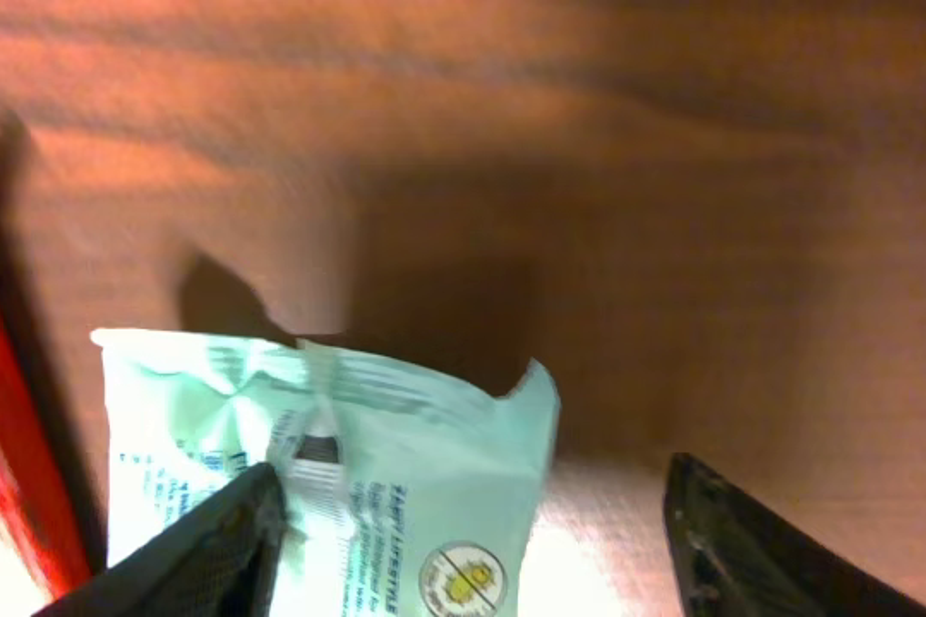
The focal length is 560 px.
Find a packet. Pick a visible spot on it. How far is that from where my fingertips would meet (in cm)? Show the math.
Where the fingertips would meet: pixel (463, 510), depth ≈ 9.5 cm
Packet: pixel (410, 456), depth ≈ 9.5 cm
Forward = object depth - fingertip depth = 9.5 - 9.5 = 0.0 cm
Right of the fingertips ≈ -0.9 cm
Down from the fingertips ≈ -0.9 cm
Straight-line distance = √(forward² + right² + down²) = √(0.0² + (-0.9)² + (-0.9)²) = 1.3 cm
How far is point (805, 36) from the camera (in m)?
0.095
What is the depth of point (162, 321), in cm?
11.1
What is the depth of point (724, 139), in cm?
9.8
